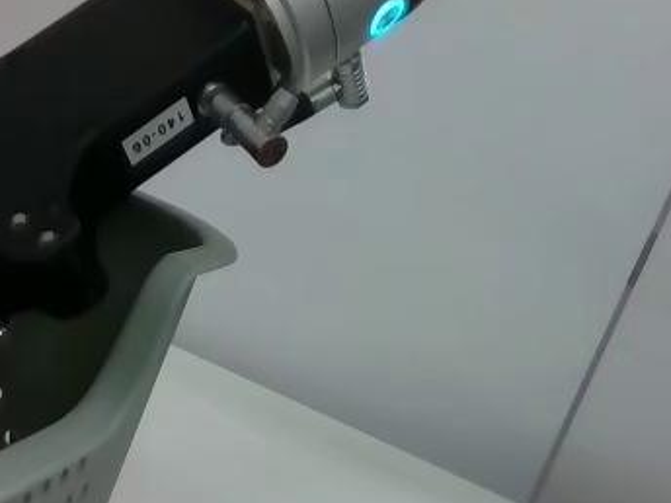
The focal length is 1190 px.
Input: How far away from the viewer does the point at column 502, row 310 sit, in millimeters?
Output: 891
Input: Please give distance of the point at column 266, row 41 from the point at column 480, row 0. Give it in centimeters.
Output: 59.3
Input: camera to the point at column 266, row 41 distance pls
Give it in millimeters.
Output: 312
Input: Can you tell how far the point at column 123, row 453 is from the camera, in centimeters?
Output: 31.1
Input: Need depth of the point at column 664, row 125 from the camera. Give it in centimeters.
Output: 85.9
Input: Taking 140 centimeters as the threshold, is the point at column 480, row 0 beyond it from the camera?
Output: No
